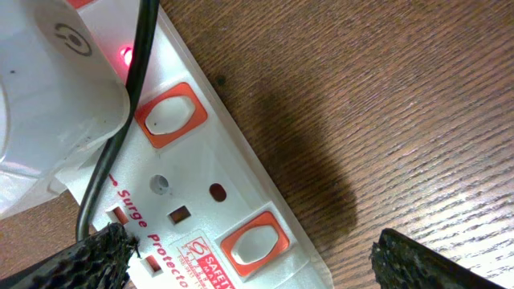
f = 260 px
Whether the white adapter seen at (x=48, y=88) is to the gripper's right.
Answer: No.
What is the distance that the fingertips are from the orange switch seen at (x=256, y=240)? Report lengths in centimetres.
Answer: I estimate 0.3 centimetres.
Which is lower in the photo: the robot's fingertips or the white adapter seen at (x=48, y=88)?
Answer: The robot's fingertips are lower in the photo.
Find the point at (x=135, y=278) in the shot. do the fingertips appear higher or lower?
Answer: In the shot, the fingertips appear higher than the point at (x=135, y=278).
